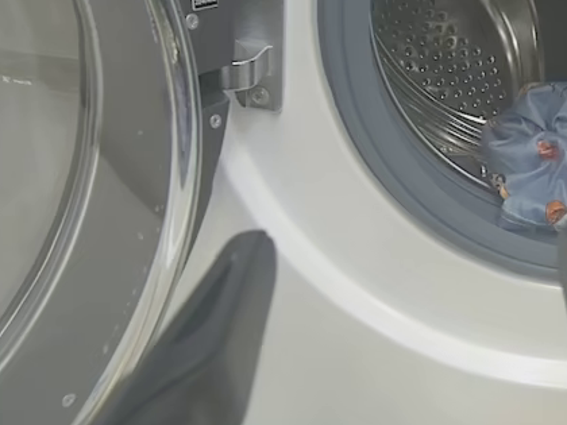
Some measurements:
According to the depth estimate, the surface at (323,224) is 0.44 m from the camera.
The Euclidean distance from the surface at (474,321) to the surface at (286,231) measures 0.14 m.
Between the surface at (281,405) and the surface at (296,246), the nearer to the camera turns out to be the surface at (296,246).
